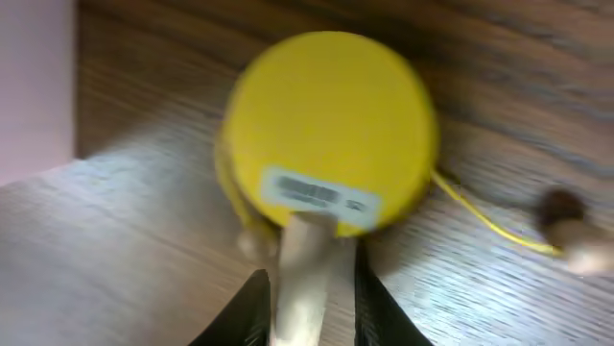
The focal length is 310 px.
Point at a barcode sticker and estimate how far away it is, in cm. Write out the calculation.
Pixel: (293, 190)
Edges: (262, 181), (377, 213)
Span in pixels = √((377 − 262)² + (213 − 181)²) = 119 px
Actual span ≈ 2.9 cm
Depth = focal length × actual span ÷ span in pixels = 310 × 2.9 ÷ 119 = 7.6 cm
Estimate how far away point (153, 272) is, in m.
0.123
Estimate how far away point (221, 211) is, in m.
0.105
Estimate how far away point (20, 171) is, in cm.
10.0
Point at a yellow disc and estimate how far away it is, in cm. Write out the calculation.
Pixel: (329, 135)
Edges: (318, 209), (347, 33)
Span in pixels = √((347 − 318)² + (209 − 33)²) = 178 px
Actual span ≈ 4.1 cm
Depth = focal length × actual span ÷ span in pixels = 310 × 4.1 ÷ 178 = 7.1 cm
